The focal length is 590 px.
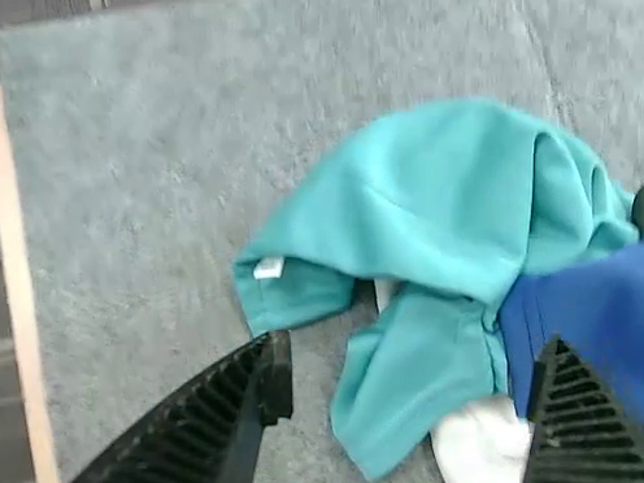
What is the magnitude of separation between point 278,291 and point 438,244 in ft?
0.279

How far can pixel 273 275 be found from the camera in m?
0.293

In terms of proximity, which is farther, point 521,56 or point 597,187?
point 521,56

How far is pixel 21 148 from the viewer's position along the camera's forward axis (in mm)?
319

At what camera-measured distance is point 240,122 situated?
1.079ft

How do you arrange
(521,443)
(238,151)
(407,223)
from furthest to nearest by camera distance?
(238,151), (521,443), (407,223)

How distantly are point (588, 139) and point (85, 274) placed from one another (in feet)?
0.934

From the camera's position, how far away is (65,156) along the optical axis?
1.048 ft

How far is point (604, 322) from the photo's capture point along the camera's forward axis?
0.257m

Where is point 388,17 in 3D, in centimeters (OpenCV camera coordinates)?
(3.9, -13.0, 34.6)

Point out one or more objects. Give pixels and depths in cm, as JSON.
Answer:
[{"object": "teal shirt", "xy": [438, 207], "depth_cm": 27.1}]

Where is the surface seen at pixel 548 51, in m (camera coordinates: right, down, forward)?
(0.132, -0.110, 0.347)

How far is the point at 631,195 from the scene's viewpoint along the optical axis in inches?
12.45

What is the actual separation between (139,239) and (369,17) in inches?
7.16

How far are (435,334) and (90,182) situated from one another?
0.197 metres

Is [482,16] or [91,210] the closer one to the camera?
[91,210]

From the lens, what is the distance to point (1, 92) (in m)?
0.325

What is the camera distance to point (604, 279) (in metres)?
0.256
